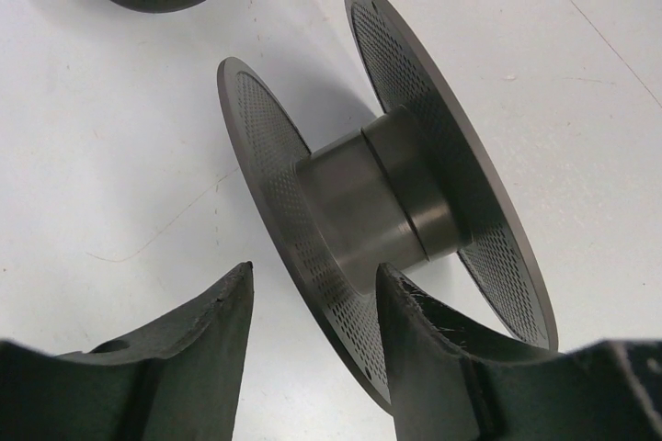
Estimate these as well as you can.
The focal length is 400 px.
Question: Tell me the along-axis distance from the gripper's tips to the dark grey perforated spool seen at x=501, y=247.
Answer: 1.0 centimeters

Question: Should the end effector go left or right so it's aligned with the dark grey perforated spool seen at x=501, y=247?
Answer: Right

